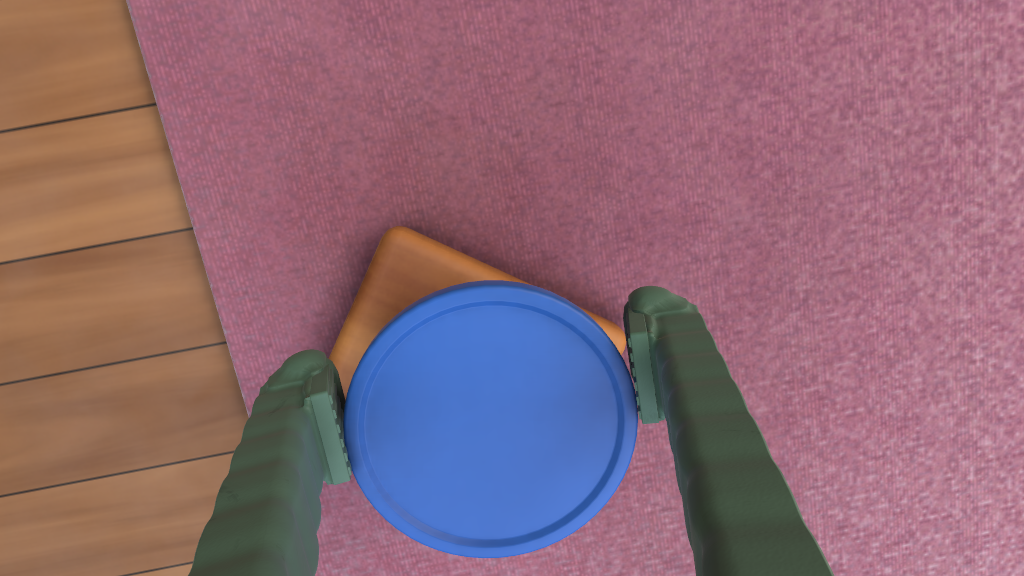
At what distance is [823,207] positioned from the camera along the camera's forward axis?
30.6 cm

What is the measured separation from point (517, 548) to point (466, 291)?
96 mm

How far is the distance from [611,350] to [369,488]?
0.095 m

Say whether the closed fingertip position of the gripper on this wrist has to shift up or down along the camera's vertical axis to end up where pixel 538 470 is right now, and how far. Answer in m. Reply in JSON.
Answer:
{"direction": "down", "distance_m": 0.032}

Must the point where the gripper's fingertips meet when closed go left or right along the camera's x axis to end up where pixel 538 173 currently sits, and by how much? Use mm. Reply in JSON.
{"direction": "right", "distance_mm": 23}

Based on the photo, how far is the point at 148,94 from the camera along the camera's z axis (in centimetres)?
28.3

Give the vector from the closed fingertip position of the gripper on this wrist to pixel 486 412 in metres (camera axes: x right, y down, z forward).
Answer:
(0.001, 0.011, -0.028)

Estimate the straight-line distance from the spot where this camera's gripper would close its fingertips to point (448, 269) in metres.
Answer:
0.064

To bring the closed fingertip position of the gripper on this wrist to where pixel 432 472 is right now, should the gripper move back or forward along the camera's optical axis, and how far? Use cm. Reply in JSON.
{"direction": "back", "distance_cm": 2.5}

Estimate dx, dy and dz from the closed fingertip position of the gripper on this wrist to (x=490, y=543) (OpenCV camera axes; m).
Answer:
(0.002, 0.059, -0.018)

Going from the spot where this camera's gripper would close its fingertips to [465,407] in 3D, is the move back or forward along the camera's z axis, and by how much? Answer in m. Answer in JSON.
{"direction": "back", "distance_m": 0.029}

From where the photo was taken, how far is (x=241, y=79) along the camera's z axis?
27.7 cm

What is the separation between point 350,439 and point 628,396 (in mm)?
95

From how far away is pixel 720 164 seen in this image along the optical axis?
0.980ft

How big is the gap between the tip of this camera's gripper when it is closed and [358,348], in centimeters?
8.1

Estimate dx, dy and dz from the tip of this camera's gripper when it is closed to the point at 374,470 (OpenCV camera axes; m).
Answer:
(-0.037, 0.031, -0.026)

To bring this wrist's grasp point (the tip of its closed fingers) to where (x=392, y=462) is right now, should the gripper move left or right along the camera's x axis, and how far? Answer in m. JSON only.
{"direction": "left", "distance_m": 0.031}

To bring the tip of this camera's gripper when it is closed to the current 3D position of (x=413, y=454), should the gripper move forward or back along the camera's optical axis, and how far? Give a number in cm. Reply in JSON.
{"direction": "back", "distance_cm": 2.7}

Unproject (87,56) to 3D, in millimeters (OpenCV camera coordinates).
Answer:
(-197, -107, 278)

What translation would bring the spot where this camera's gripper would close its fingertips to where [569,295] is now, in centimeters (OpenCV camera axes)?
(3.9, -2.8, 7.7)
